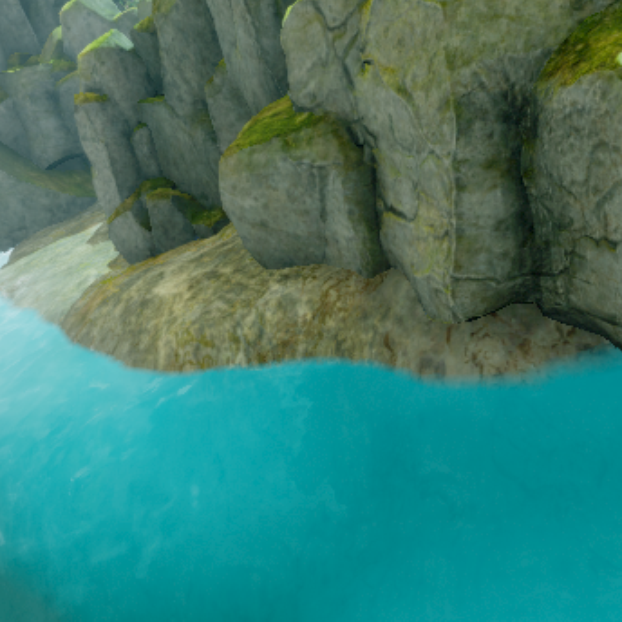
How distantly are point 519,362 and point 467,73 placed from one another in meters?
4.09

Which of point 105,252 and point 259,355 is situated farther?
point 105,252

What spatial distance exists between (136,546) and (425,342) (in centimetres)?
748

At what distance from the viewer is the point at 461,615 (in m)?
7.47

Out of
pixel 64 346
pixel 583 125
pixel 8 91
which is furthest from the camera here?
pixel 8 91

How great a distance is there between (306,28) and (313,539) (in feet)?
29.6

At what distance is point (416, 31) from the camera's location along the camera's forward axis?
812cm

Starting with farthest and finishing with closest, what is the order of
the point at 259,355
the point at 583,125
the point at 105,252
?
the point at 105,252 → the point at 259,355 → the point at 583,125

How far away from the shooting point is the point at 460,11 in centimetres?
752

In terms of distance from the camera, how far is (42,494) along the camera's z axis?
13.6m

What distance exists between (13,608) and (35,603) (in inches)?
45.4

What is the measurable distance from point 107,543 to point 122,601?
125cm

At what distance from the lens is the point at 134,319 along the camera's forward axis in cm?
1417

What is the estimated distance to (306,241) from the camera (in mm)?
11862

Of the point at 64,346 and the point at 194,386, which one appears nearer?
the point at 194,386

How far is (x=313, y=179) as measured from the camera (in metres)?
11.1

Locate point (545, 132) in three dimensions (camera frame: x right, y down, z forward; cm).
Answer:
(286, -211, 727)

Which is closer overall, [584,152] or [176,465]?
[584,152]

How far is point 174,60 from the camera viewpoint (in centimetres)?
1605

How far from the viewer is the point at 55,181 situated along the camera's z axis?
32411 millimetres

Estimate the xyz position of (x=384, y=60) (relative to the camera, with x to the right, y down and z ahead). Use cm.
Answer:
(108, -356, 886)

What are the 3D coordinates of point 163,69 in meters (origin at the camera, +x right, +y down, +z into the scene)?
(-3.88, -6.28, 16.40)

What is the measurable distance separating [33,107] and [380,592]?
1227 inches
